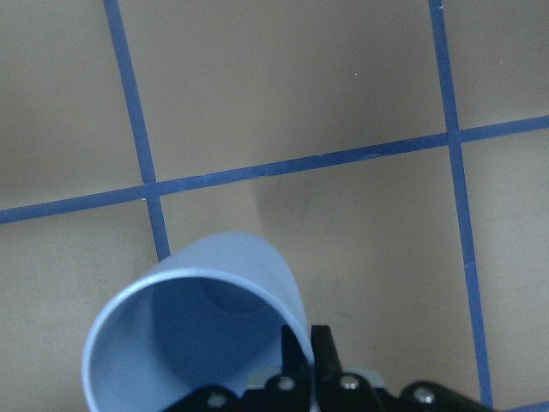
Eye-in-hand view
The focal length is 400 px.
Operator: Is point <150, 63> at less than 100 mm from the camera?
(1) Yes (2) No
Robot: 2
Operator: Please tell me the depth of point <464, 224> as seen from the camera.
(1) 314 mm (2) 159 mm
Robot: 1
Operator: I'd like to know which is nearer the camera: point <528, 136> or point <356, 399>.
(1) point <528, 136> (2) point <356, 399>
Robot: 2
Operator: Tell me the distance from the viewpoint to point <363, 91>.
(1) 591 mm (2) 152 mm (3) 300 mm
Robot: 3
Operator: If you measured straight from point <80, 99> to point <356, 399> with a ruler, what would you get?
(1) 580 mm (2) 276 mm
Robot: 2
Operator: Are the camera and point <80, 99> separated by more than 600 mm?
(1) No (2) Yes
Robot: 1
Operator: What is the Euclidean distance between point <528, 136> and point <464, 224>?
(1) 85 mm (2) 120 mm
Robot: 1
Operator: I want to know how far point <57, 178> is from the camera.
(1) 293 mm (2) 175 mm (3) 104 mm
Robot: 1
